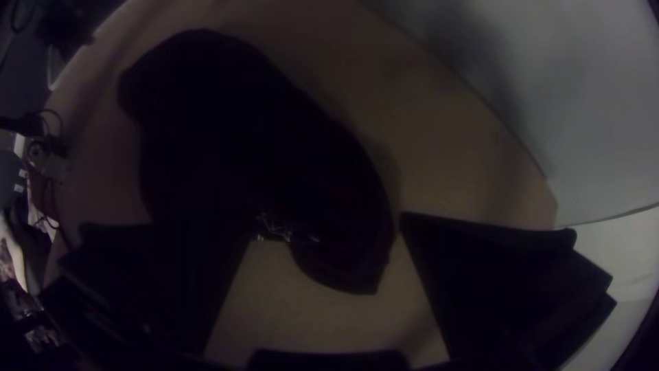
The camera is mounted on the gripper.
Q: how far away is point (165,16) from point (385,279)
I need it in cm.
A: 65.1 cm
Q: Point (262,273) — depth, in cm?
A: 27.0 cm
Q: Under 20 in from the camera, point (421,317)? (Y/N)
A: Y
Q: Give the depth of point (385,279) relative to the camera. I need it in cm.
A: 29.0 cm
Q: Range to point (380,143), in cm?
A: 34.1 cm
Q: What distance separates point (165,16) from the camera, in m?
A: 0.350 m
